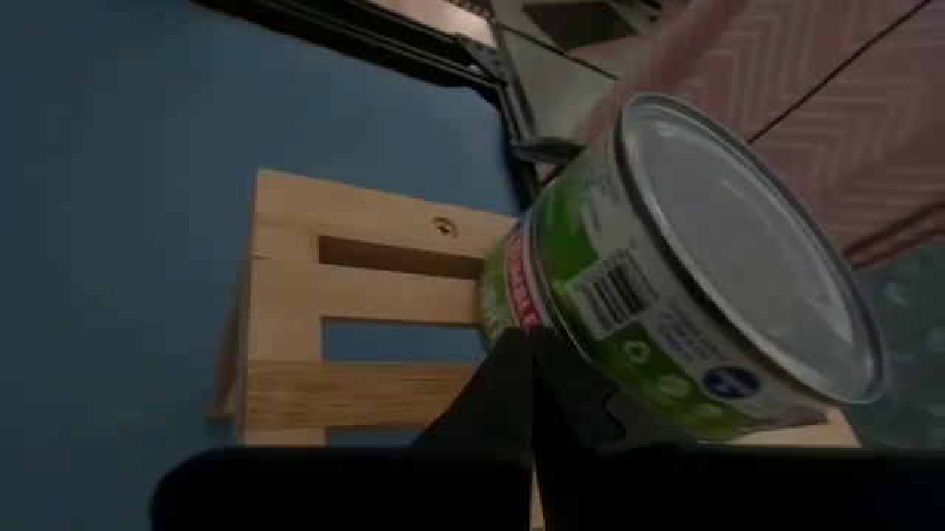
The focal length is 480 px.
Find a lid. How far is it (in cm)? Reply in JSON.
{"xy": [762, 263], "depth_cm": 11.3}
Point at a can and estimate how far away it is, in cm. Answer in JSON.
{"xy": [681, 270], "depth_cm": 9.3}
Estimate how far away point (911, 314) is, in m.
1.20
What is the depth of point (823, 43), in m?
1.15
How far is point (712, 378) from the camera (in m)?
0.10
